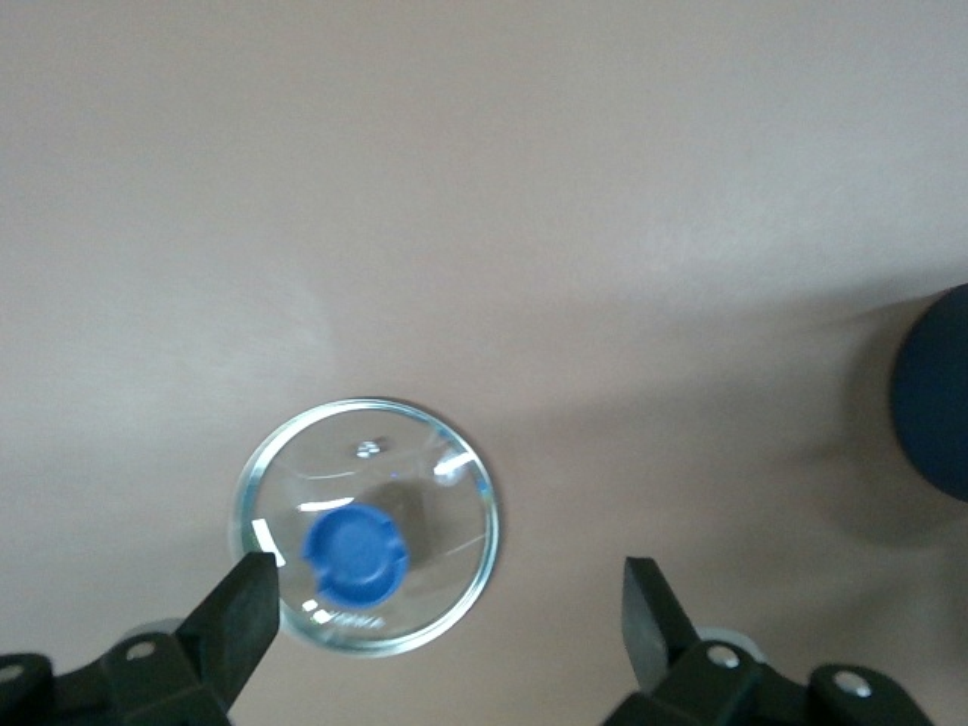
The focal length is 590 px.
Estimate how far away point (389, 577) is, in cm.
33.9
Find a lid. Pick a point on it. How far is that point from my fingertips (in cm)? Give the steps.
Where the fingertips would meet: pixel (451, 591), depth ~ 16.4 cm
Lid: pixel (374, 583), depth ~ 33.9 cm
Forward = object depth - fingertip depth = 33.9 - 16.4 = 17.5 cm
Right of the fingertips ~ -5.6 cm
Down from the fingertips ~ 6.2 cm
Straight-line distance = sqrt(forward**2 + right**2 + down**2) = sqrt(17.5**2 + (-5.6)**2 + 6.2**2) = 19.4 cm
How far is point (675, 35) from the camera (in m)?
0.384
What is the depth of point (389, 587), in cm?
33.9
